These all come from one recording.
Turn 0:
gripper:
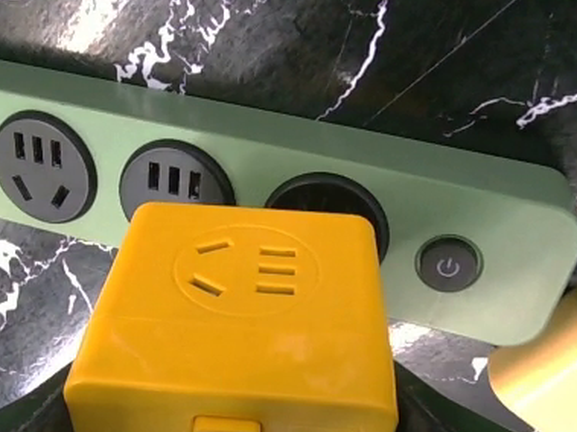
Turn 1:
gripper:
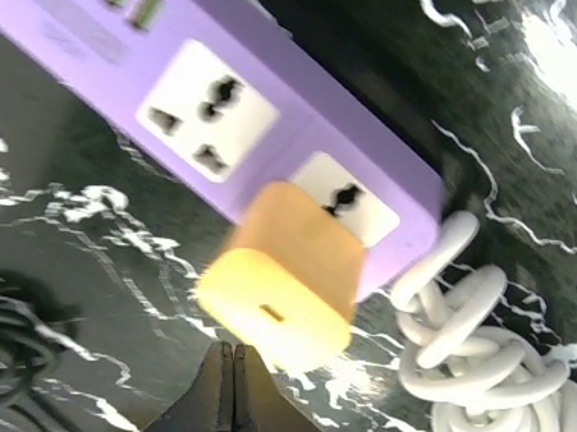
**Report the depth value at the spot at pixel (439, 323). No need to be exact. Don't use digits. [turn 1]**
two hundred thirteen millimetres

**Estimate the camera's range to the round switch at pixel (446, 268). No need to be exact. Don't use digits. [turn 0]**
one hundred sixty-seven millimetres

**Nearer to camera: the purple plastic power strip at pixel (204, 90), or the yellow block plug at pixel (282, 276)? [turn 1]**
the yellow block plug

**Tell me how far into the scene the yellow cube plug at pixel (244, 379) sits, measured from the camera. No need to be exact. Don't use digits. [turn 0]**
ninety-nine millimetres

